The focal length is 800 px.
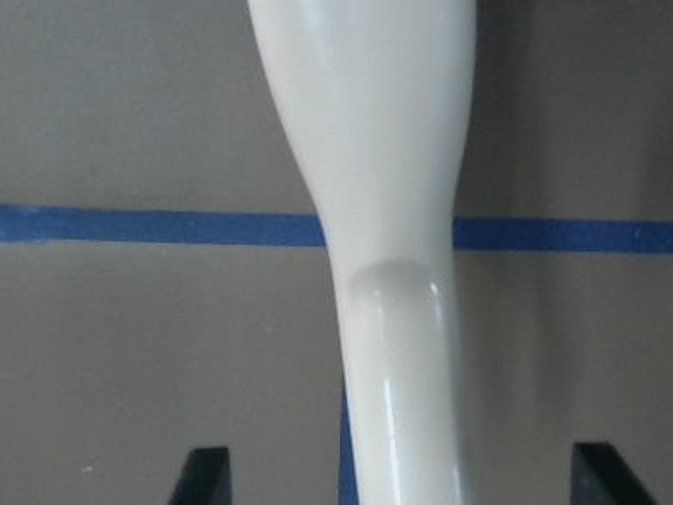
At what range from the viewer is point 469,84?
5.42 inches

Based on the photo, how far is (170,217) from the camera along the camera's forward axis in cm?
20.8

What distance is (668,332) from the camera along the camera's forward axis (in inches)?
8.92

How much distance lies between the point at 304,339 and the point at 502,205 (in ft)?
0.22

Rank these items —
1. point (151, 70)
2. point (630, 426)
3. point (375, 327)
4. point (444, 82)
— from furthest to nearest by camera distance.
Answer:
point (630, 426) > point (151, 70) > point (375, 327) > point (444, 82)

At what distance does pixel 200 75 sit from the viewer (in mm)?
187

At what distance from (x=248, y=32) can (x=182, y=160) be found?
3.7cm

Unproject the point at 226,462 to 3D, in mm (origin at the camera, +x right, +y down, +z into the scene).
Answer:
(-20, 38, 150)

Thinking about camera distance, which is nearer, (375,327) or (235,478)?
(375,327)

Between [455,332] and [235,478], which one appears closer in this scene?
[455,332]

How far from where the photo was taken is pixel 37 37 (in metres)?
0.18

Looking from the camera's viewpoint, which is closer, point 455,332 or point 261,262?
point 455,332

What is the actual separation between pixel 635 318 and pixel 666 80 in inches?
2.74

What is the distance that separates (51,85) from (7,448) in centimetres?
12.1

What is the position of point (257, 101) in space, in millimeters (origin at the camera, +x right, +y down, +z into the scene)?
(-19, -36, 191)

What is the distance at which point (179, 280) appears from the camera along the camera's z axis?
218mm

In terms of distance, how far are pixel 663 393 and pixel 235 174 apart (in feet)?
0.46

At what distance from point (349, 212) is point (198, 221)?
0.248ft

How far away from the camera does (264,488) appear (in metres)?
0.26

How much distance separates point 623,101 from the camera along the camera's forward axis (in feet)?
0.62

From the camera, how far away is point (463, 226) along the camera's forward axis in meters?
0.21

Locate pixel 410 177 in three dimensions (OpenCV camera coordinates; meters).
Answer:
(0.013, -0.013, 0.138)

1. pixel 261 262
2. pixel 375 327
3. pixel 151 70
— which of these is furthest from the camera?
pixel 261 262
